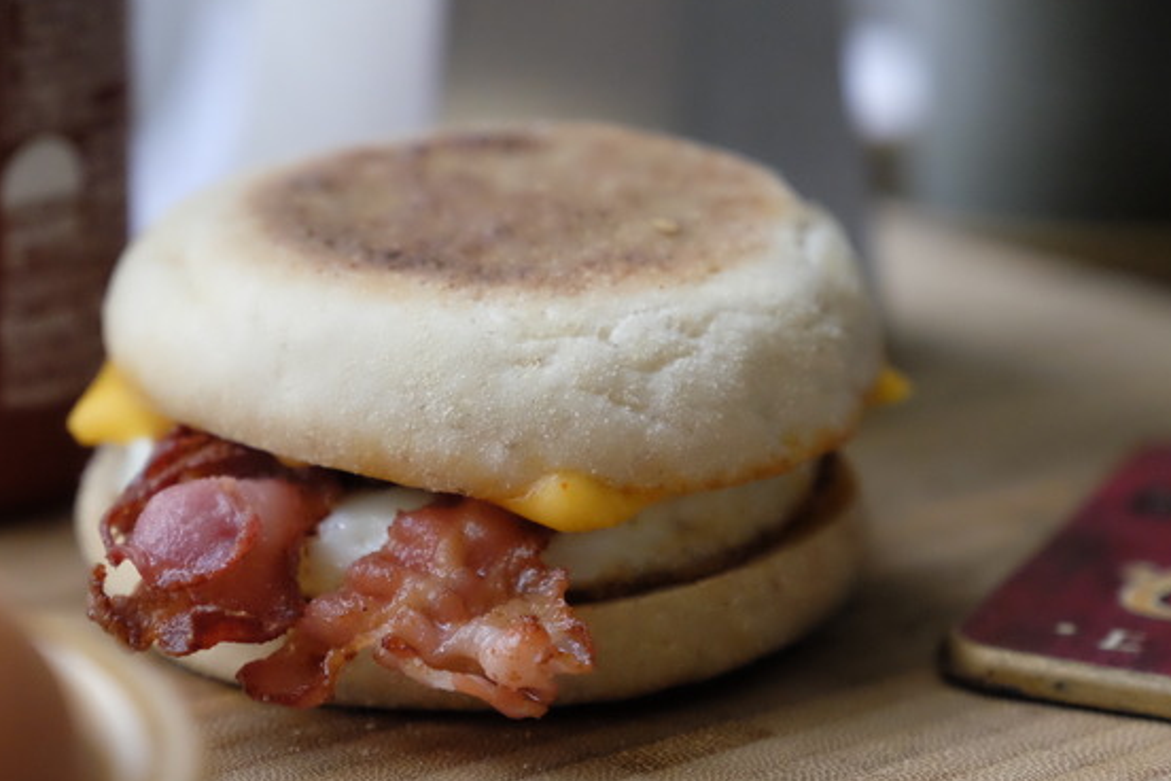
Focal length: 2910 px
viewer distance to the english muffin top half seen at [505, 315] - 33.5 centimetres
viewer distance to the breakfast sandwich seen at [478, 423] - 32.8 centimetres
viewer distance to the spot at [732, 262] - 35.3 centimetres
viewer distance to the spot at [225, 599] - 33.5 centimetres
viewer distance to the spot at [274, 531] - 33.6 centimetres
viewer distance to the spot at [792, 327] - 34.4 centimetres
